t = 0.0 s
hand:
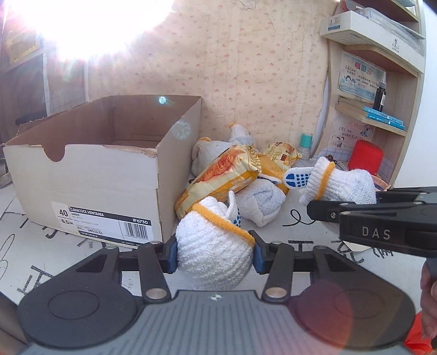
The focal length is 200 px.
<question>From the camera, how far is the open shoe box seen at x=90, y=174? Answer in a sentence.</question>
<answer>The depth at the open shoe box seen at x=90, y=174 is 15.6 cm.</answer>
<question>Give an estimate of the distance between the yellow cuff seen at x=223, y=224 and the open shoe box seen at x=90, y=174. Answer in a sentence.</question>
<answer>The distance separating the yellow cuff seen at x=223, y=224 and the open shoe box seen at x=90, y=174 is roughly 12.7 cm.</answer>
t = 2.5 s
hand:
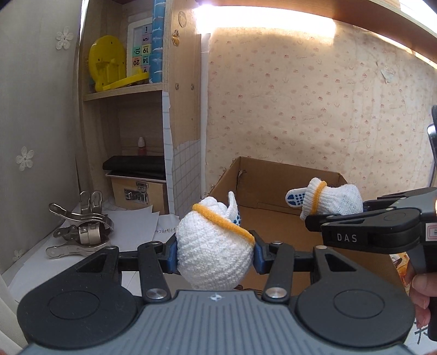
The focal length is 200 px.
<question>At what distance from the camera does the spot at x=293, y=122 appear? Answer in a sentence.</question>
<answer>The spot at x=293, y=122 is at a depth of 36.0 cm.</answer>
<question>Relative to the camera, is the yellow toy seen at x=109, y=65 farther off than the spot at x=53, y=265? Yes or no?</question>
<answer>Yes</answer>
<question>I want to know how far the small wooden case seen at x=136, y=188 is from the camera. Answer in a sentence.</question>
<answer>The z-distance from the camera to the small wooden case seen at x=136, y=188 is 39.4 cm.</answer>
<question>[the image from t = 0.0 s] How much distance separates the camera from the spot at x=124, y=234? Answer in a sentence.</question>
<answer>The depth of the spot at x=124, y=234 is 19.2 cm.</answer>
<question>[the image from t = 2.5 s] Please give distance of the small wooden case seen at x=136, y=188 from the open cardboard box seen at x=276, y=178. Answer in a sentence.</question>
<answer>Between the small wooden case seen at x=136, y=188 and the open cardboard box seen at x=276, y=178, the distance is 28.8 cm.</answer>
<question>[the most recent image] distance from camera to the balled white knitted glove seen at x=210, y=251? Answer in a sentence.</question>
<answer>The distance from the camera to the balled white knitted glove seen at x=210, y=251 is 10.5 cm.</answer>
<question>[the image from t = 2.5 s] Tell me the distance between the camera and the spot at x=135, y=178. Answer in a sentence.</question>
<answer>In camera coordinates, the spot at x=135, y=178 has a depth of 38.2 cm.</answer>
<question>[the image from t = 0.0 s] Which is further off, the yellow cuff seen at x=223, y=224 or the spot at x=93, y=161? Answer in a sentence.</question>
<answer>Between the yellow cuff seen at x=223, y=224 and the spot at x=93, y=161, the more distant from the lens is the spot at x=93, y=161.</answer>
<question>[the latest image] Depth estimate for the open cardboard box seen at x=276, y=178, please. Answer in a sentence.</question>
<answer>In camera coordinates, the open cardboard box seen at x=276, y=178 has a depth of 40.9 cm.</answer>
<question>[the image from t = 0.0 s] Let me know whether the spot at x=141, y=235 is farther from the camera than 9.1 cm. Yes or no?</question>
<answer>Yes</answer>
